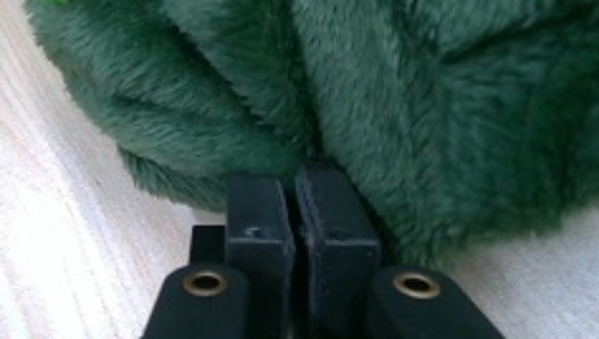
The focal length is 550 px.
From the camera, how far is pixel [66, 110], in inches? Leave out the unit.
5
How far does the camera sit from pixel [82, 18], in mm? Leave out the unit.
88
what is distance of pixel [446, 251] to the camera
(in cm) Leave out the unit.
8
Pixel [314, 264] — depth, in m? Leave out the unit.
0.08
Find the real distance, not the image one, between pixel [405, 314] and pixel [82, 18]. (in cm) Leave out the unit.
7
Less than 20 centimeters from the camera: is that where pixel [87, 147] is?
yes
